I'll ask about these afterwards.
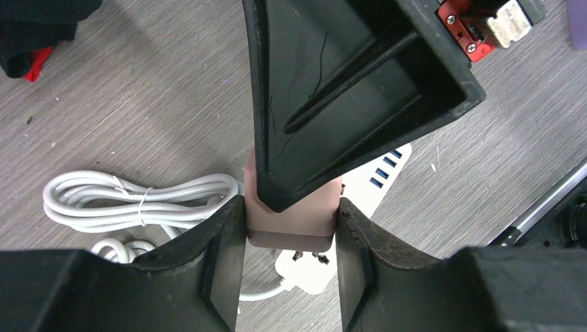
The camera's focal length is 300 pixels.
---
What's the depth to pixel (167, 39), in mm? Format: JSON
{"estimate_mm": 278}
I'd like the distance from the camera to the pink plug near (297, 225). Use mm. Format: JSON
{"estimate_mm": 129}
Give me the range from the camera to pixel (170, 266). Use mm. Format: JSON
{"estimate_mm": 61}
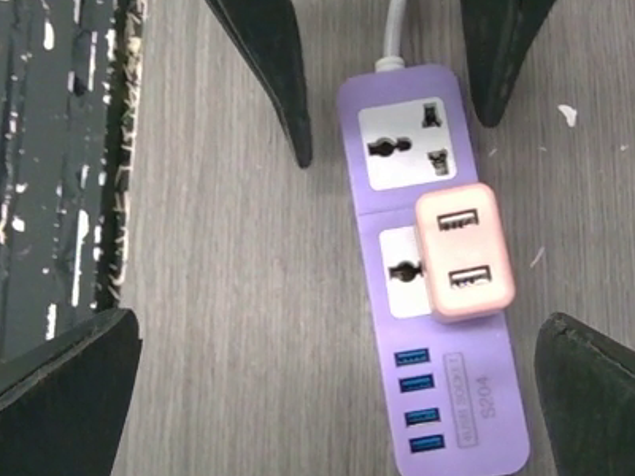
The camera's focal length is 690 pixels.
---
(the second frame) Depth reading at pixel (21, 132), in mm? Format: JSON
{"estimate_mm": 311}
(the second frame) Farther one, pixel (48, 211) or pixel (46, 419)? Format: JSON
{"estimate": "pixel (48, 211)"}
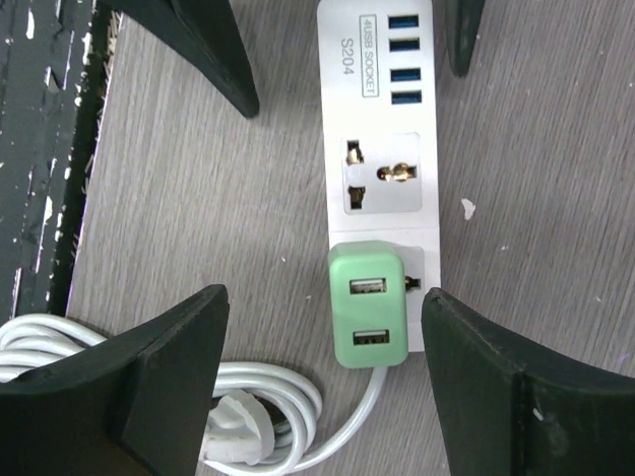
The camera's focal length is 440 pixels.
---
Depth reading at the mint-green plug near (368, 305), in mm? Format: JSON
{"estimate_mm": 173}
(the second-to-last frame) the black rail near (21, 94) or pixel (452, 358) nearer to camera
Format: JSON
{"estimate": "pixel (452, 358)"}
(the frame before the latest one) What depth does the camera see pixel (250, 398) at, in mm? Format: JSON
{"estimate_mm": 282}
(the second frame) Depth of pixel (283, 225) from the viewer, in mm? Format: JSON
{"estimate_mm": 294}
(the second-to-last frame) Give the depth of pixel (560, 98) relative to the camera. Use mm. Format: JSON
{"estimate_mm": 295}
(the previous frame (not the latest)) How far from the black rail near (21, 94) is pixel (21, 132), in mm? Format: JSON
{"estimate_mm": 18}
